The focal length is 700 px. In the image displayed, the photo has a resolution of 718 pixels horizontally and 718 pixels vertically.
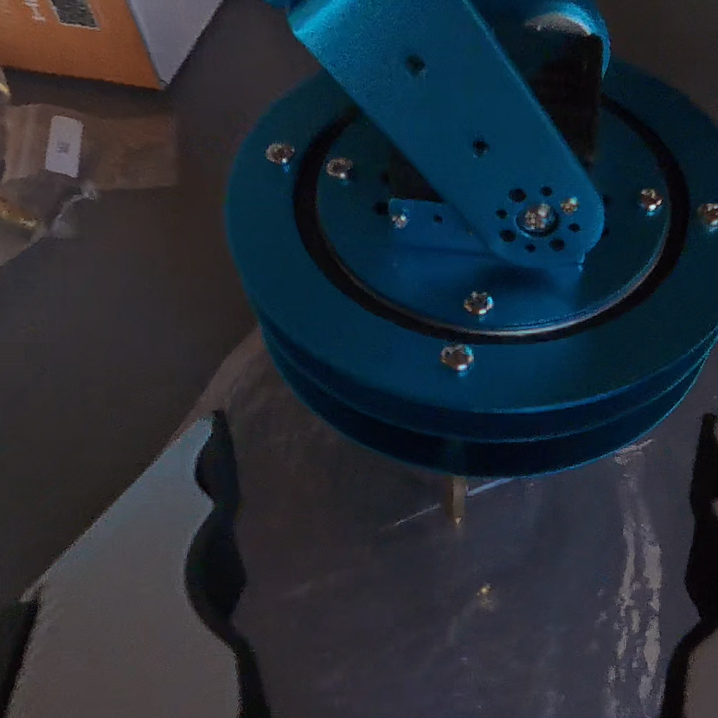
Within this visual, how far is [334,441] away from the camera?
216 millimetres

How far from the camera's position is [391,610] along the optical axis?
18.2cm

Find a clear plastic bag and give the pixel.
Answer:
(499,654)

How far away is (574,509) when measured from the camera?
7.59 inches

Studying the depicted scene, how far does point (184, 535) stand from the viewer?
0.325 feet

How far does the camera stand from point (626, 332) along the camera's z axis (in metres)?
0.131

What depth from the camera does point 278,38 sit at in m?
0.345

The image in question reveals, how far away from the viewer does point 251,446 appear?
0.716 feet
